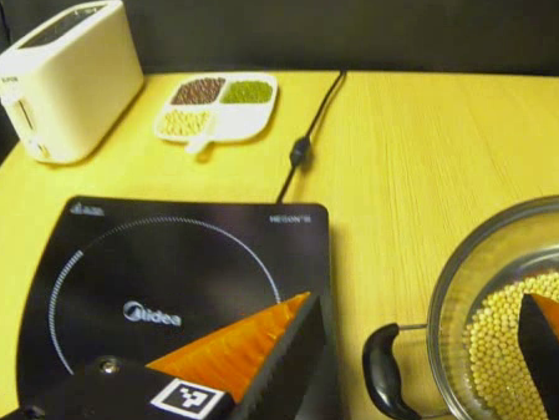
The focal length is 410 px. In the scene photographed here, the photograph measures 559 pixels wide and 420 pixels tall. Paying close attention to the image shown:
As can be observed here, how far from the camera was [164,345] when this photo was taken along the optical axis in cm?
26.2

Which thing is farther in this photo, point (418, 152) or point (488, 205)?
point (418, 152)

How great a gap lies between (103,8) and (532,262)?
60.6 centimetres

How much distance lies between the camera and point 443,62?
50.6 centimetres

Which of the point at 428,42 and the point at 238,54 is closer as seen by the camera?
the point at 428,42

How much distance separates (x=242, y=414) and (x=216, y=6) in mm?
551

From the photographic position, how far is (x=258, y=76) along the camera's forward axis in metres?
0.543

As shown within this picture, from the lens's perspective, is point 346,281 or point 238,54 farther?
point 238,54

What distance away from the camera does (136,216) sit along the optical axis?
1.138 ft

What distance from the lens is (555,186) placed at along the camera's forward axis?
1.149 ft

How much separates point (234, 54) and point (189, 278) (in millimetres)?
407

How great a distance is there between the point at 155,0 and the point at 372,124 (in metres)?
0.383

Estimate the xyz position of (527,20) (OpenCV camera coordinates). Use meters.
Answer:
(0.329, -0.295, 0.408)

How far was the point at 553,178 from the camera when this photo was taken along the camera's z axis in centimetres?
35.7

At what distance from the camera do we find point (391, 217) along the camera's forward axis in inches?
14.50

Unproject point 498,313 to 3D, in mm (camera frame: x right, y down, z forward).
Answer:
(154, 96, 258)

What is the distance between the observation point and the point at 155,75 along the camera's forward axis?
0.610 m
